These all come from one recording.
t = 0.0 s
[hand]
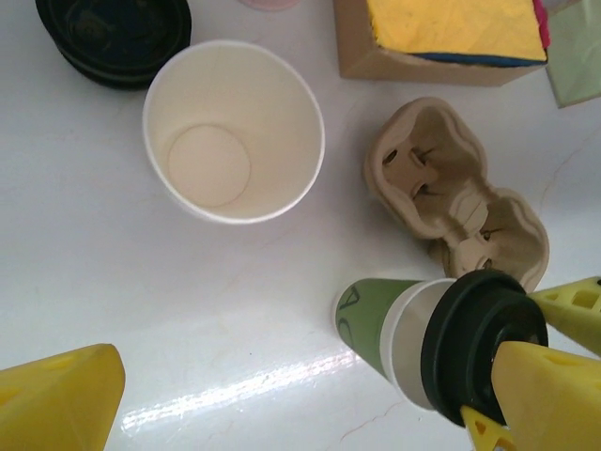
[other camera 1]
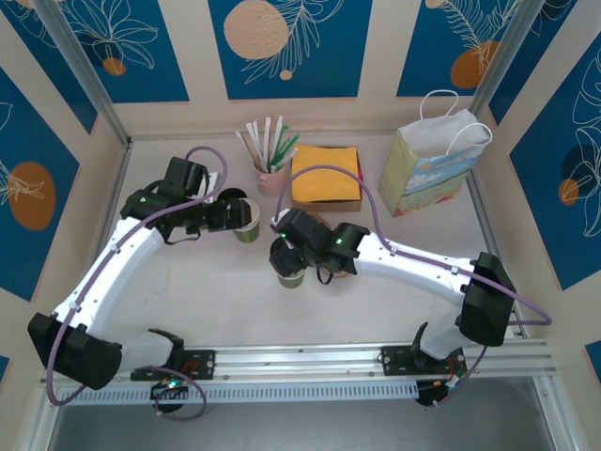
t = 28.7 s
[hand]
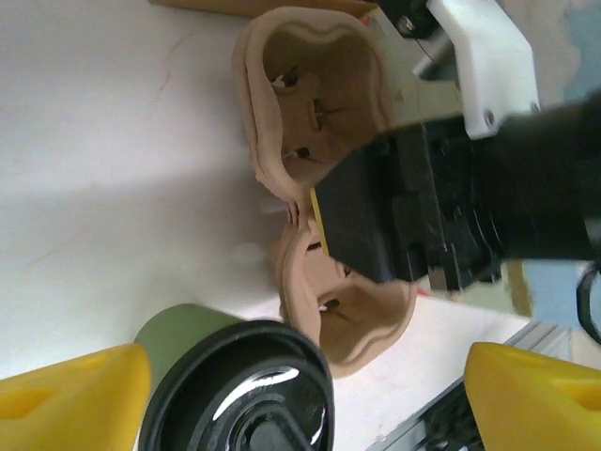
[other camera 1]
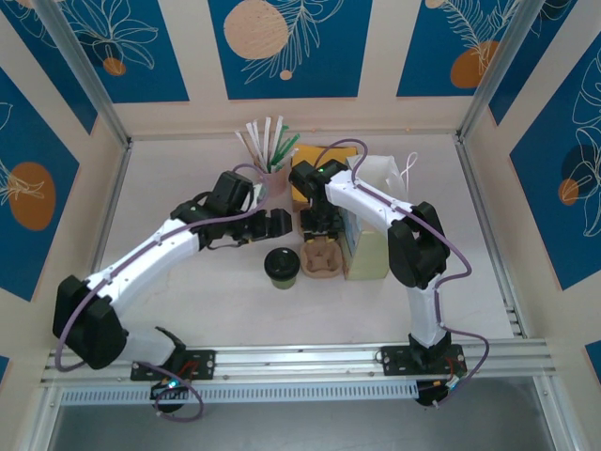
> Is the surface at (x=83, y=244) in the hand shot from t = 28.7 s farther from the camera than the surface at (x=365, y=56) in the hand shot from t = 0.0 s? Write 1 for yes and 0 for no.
0
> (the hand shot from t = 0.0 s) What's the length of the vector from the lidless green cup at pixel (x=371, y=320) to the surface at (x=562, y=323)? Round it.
11 centimeters
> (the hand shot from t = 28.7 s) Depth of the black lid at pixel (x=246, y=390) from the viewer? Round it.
14 centimeters
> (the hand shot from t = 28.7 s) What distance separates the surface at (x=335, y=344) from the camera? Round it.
24 centimeters
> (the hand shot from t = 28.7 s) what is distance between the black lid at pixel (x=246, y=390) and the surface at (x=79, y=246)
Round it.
14 centimeters
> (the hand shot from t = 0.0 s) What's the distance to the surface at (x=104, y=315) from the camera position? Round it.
27 centimeters
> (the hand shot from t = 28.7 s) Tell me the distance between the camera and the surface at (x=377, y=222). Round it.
15 centimeters
